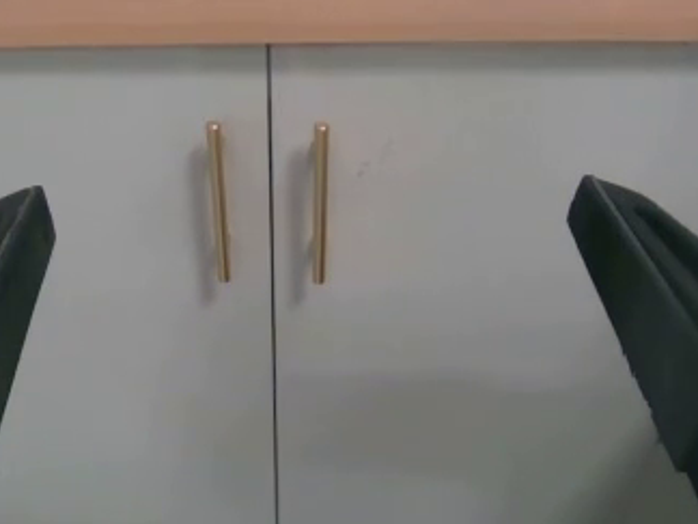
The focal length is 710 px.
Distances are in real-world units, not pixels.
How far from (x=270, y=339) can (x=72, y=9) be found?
0.341m

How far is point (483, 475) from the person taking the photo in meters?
0.813

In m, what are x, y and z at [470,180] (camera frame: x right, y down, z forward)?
(0.096, -0.067, 0.581)

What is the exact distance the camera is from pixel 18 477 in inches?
30.72

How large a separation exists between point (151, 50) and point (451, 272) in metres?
0.317

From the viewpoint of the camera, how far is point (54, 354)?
2.192 ft

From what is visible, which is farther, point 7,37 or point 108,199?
point 108,199

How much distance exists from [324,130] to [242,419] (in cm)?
35.8

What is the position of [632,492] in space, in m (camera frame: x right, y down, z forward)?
(0.316, 0.260, 0.844)

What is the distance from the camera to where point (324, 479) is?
0.808 metres

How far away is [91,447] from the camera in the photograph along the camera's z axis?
75.5 cm

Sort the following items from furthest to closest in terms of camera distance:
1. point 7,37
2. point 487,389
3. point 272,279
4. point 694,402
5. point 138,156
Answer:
point 487,389, point 272,279, point 138,156, point 7,37, point 694,402

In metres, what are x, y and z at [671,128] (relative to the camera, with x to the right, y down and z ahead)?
(0.244, -0.103, 0.566)

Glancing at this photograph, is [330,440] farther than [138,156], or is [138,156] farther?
[330,440]

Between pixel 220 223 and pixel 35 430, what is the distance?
1.213ft

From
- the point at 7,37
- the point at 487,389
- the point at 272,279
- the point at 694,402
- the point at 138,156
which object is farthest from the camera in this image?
the point at 487,389

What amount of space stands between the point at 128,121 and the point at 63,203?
0.323 ft

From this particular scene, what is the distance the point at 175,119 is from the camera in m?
0.528

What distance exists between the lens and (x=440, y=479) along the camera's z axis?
0.816 m

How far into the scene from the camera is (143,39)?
1.577 feet

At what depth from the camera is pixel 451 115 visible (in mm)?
544

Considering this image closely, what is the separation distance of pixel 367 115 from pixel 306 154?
0.185 ft
